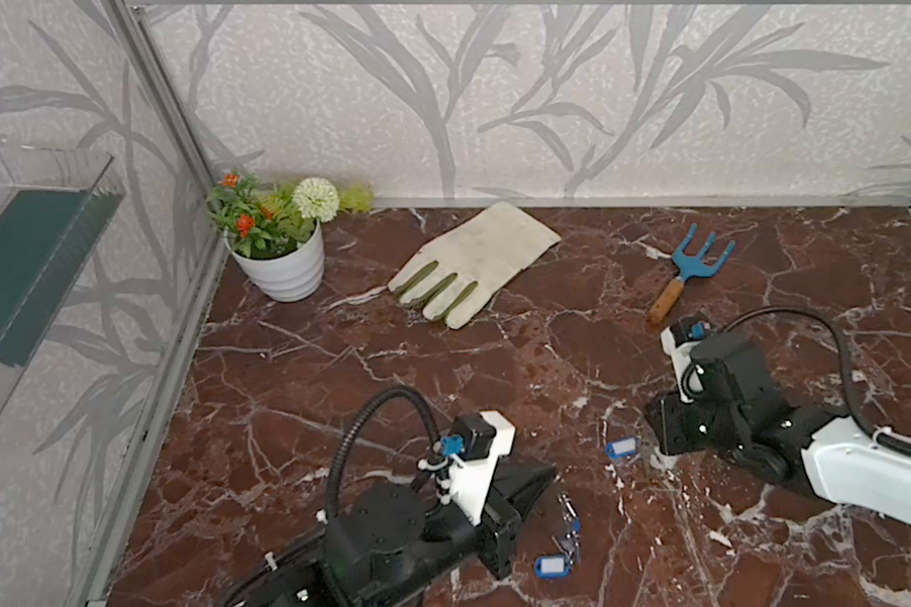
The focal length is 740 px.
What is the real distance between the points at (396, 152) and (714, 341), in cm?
66.7
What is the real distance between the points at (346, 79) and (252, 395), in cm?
47.3
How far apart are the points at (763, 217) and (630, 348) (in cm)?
35.8
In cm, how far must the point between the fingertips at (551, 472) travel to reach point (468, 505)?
10.3
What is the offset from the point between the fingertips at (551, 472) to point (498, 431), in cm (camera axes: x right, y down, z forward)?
-4.7, -6.0, -9.6
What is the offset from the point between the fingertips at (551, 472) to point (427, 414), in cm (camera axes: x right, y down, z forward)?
-10.4, -7.8, -11.2
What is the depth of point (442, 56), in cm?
107.9
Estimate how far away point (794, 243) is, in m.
1.194
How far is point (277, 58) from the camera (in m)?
1.068
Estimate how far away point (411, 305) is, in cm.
109.6
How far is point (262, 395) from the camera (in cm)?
101.0
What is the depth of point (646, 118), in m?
1.163
